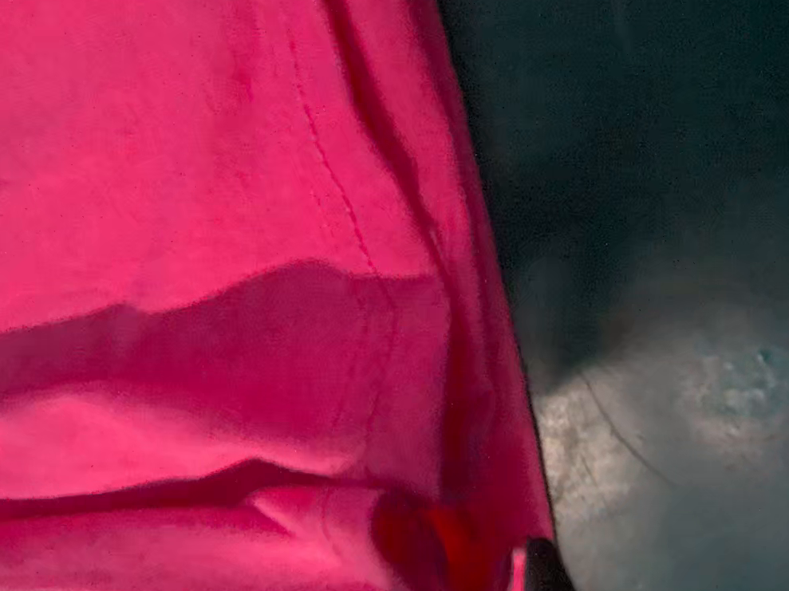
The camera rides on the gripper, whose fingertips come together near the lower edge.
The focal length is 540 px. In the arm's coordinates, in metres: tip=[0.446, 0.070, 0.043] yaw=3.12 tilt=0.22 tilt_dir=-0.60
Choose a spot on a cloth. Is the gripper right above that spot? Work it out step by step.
Cloth: pixel (115, 402)
Going straight down, the gripper lands at: (462, 585)
Offset right in the image ≈ -0.072 m
Offset up in the image ≈ 0.021 m
Image right, in the arm's axes = (cos(yaw), sin(yaw)) = (cos(3.12), sin(3.12)) = (-1.000, 0.022)
Image up, in the arm's axes = (-sin(yaw), cos(yaw)) = (-0.022, -1.000)
Move = offset right × image right + offset up × image up = -0.072 × (-1.000, 0.022) + 0.021 × (-0.022, -1.000) = (0.072, -0.023) m
New position = tip + move = (0.446, 0.070) + (0.072, -0.023) = (0.518, 0.047) m
Length of the move = √(0.072² + (-0.023)²) = 0.076 m
Lined up (within 0.02 m)? 0.076 ≥ 0.02, so no
